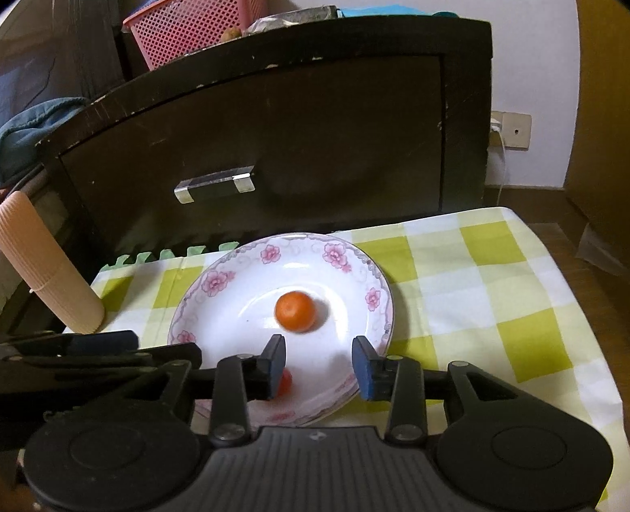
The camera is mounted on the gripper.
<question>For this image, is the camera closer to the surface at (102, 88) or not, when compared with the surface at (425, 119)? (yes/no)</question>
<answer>No</answer>
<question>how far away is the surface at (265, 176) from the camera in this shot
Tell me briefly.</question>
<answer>Around 0.291 m.</answer>
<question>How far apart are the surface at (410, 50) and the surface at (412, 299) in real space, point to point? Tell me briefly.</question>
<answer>The distance is about 0.209 m.</answer>
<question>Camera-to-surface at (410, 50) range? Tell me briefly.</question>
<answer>Estimated at 0.194 m.</answer>
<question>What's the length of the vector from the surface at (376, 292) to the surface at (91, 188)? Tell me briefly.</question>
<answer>It comes to 0.370 m.</answer>
